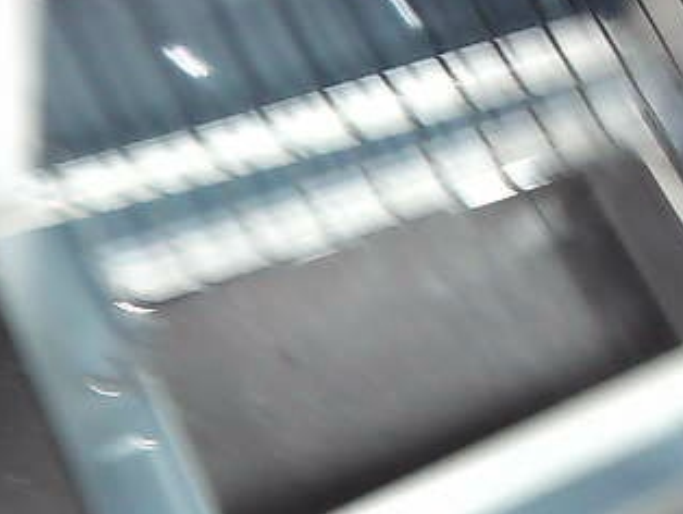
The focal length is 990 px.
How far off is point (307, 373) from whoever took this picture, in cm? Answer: Approximately 37.2cm
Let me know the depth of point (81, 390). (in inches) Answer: Approximately 11.8in
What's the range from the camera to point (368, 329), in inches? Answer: Approximately 15.3in
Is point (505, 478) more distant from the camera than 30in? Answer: No
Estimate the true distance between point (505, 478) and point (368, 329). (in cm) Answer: Approximately 8.7cm
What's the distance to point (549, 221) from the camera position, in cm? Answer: Approximately 43.9cm
